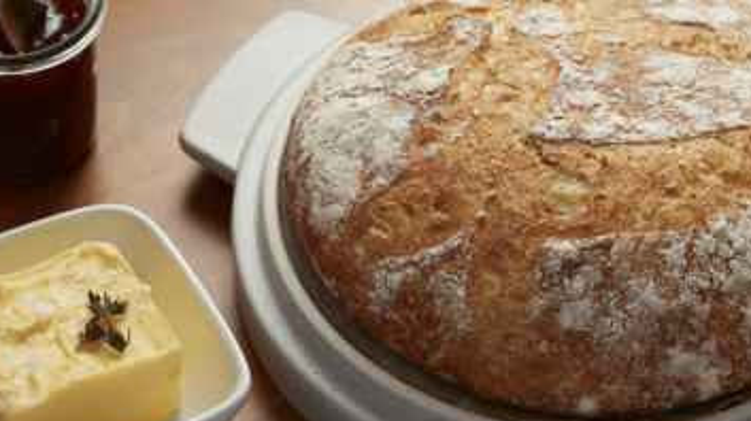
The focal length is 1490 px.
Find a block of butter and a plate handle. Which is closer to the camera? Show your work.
Block of butter: at (49, 360), depth ≈ 46.5 cm
Plate handle: at (252, 88), depth ≈ 58.9 cm
Comparison: 46.5 < 58.9
Closer: block of butter
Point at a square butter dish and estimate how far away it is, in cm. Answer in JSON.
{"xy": [39, 245], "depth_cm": 52.3}
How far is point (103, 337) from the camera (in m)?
0.47
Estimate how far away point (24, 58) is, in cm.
51.8
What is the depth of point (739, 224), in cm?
47.0
